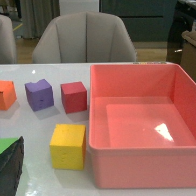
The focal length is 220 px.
Q: camera to point column 113, row 76 distance pls
[inches] Answer in a sentence.
A: The camera is 24.2 inches from point column 113, row 76.
Q: Find the distance between point column 58, row 21 and the camera. [inches] Tell me briefly.
A: Roughly 41.1 inches from the viewpoint.
Q: Distance from camera: which is greater, point column 30, row 149 or the pink bin seen at column 151, row 169? Tell me briefly.
A: Farther: point column 30, row 149
Q: How far is point column 149, row 161 from where the picture was taken (inches)? Tell me briefly.
A: Estimated at 13.3 inches.
Q: Please give distance of point column 149, row 161 from the pink bin seen at column 151, row 169. [inches] Answer in a sentence.
A: They're about 0.7 inches apart.
